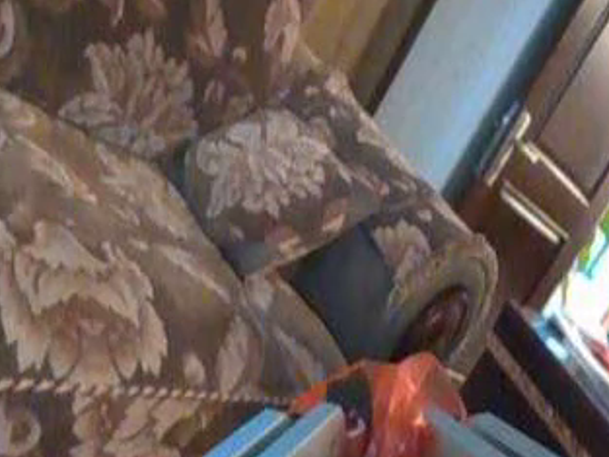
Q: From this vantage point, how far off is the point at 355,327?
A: roughly 136 cm
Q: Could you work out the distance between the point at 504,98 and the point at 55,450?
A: roughly 207 cm
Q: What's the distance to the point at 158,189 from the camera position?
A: roughly 137 cm
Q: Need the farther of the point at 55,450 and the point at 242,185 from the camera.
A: the point at 242,185
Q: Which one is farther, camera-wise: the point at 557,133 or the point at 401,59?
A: the point at 401,59
